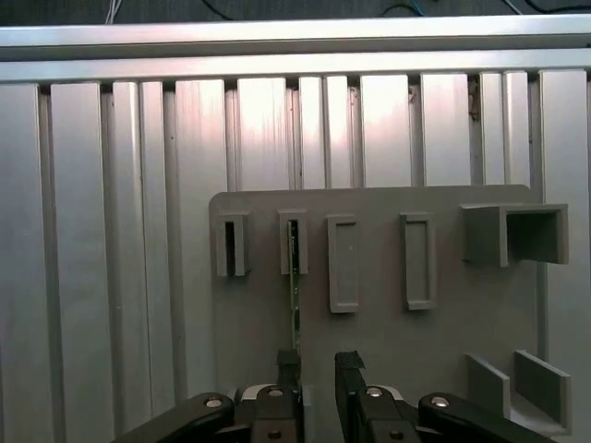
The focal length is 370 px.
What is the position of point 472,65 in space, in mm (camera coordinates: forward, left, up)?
(237, -117, 106)

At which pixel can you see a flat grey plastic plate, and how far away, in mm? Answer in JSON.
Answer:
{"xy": [248, 313], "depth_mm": 229}

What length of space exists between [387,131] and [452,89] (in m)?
0.051

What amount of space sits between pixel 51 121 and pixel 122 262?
104 millimetres

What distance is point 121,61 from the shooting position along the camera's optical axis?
234mm

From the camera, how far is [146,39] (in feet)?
0.763

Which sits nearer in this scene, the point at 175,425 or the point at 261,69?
the point at 175,425

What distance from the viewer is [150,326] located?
0.770 ft

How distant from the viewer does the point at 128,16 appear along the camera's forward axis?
1.059 meters

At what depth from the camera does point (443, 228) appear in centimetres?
23.0

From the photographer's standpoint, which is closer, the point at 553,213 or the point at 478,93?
the point at 553,213

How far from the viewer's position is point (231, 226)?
21.3 centimetres

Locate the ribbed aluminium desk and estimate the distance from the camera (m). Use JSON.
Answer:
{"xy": [111, 232], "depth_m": 0.234}

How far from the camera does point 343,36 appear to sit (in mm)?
234

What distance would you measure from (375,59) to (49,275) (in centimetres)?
25.2

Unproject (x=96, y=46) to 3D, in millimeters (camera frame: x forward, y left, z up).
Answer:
(232, 127, 116)

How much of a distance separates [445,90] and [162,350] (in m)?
0.250

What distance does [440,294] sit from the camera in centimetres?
23.1

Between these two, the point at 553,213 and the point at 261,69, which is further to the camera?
the point at 261,69
